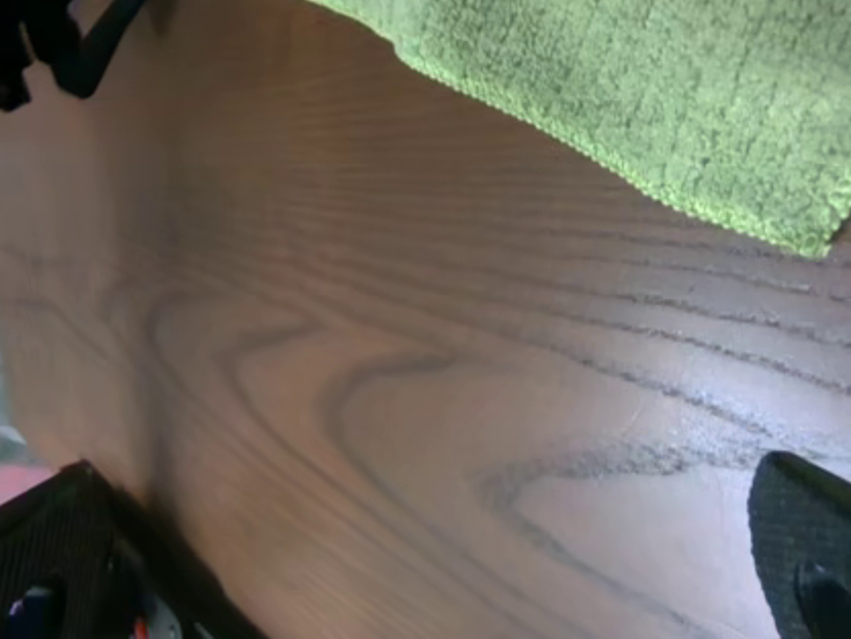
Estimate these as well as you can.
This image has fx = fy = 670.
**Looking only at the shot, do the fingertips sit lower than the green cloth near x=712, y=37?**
Yes.

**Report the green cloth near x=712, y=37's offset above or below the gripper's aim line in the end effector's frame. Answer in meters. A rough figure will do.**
Go 0.06 meters up.

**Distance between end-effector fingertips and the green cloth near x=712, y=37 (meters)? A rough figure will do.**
I estimate 0.12 meters.

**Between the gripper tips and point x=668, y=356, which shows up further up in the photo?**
In the photo, point x=668, y=356 appears further up.

